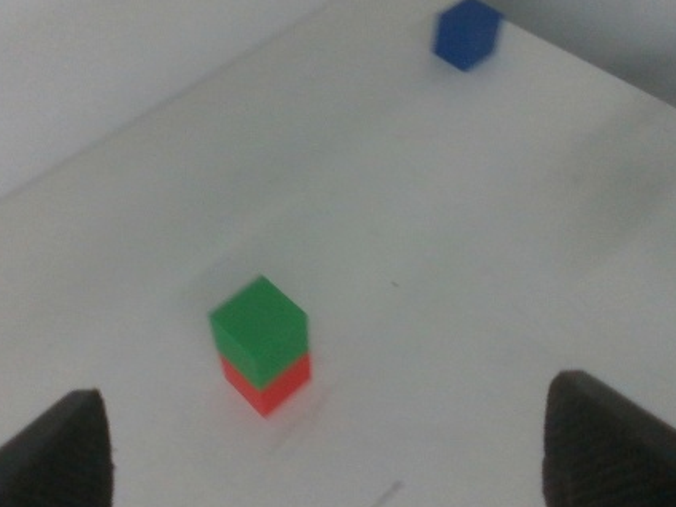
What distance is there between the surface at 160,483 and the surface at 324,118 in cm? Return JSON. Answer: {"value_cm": 40.8}
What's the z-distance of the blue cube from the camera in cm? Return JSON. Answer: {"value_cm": 76.6}
